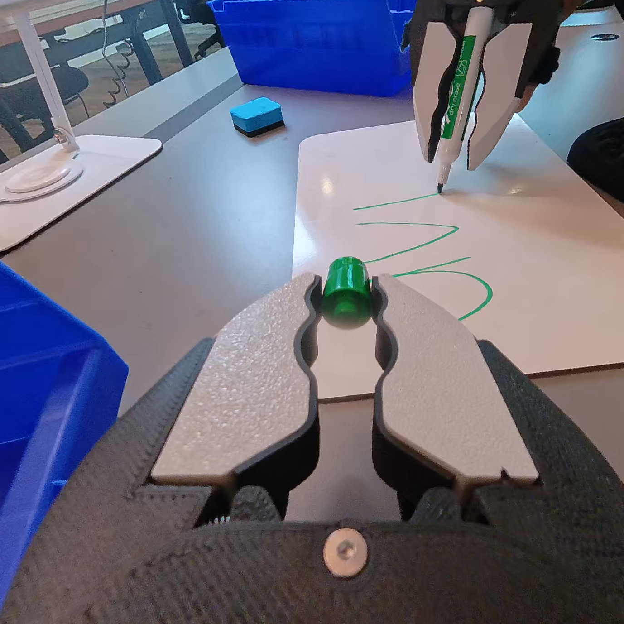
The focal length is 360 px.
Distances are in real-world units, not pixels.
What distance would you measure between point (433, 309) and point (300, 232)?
0.647 ft

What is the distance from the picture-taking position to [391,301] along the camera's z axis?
108 mm

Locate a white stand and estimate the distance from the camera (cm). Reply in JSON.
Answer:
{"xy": [40, 169], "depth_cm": 42.6}

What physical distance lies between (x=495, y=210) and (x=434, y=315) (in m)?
0.20

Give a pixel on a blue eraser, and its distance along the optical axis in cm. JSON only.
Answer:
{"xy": [256, 116], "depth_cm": 41.9}

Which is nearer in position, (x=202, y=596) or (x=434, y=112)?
(x=202, y=596)

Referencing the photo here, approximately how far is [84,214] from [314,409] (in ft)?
1.24

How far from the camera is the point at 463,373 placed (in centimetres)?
8.2

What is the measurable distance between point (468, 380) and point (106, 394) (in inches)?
6.19

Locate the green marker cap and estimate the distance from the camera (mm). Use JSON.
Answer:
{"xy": [346, 291], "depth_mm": 119}

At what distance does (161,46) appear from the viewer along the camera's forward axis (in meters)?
4.36

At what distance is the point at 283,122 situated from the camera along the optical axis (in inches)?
17.51

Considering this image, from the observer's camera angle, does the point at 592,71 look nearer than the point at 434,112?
No

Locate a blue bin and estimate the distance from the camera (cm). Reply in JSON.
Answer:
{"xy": [318, 33], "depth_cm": 44.0}

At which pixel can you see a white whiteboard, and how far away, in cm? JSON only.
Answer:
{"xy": [549, 268], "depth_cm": 21.3}

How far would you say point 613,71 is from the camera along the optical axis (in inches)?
15.26

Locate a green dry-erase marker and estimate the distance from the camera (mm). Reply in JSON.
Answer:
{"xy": [459, 89], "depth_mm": 245}

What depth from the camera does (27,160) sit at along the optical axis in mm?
476

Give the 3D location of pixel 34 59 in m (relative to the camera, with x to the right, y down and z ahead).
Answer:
(-0.277, -0.257, 0.395)

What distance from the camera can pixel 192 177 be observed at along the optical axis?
0.38m

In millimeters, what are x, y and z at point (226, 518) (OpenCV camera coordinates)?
(-14, 36, 68)

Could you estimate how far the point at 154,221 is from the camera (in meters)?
0.34
